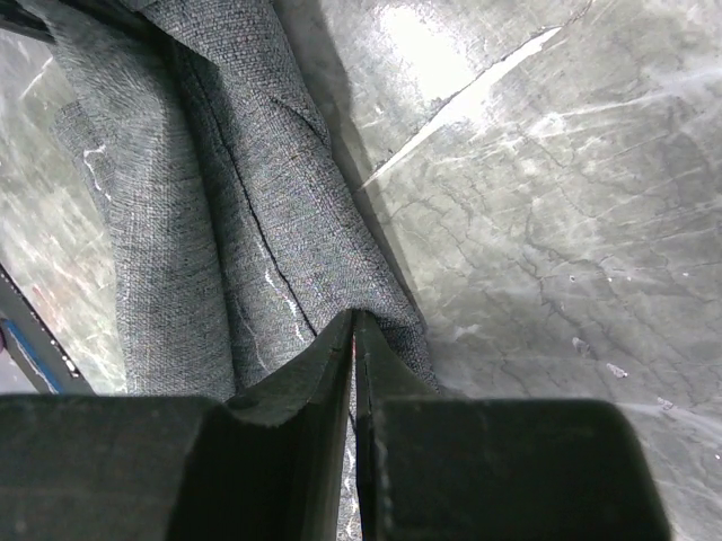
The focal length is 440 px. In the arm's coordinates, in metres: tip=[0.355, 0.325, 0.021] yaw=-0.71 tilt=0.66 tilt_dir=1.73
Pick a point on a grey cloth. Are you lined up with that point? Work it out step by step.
Grey cloth: at (178, 180)
Where the gripper would land if it went straight down: (363, 314)
Offset right in the image ≈ -0.047 m
Offset up in the image ≈ 0.048 m
Image right, in the arm's axes = (cos(yaw), sin(yaw)) = (cos(-0.71), sin(-0.71)) = (0.758, -0.652)
Image up, in the arm's axes = (-sin(yaw), cos(yaw)) = (0.652, 0.758)
Move = offset right · image right + offset up · image up = -0.047 · (0.758, -0.652) + 0.048 · (0.652, 0.758) = (-0.004, 0.067) m
Goal = tip + move = (0.355, 0.325) + (-0.004, 0.067) = (0.351, 0.392) m
Length of the move = √((-0.004)² + 0.067²) = 0.067 m
Lined up (within 0.02 m)? 0.067 ≥ 0.02, so no
